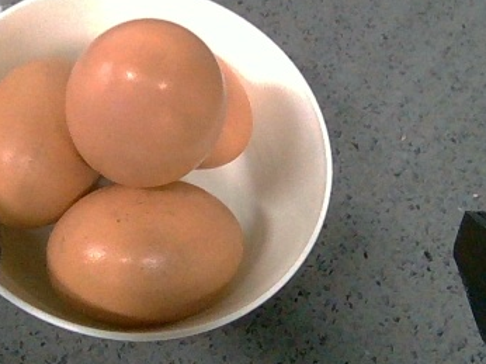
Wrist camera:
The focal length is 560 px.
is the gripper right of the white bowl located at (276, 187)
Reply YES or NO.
NO

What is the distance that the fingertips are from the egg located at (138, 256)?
4.8cm from the fingertips.

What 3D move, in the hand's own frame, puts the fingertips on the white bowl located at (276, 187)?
It's 2.5cm right, 4.5cm down and 6.8cm forward.

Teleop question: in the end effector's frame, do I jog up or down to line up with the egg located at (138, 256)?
It's down in the gripper's frame.

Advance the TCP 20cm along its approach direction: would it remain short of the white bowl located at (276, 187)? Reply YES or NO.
NO

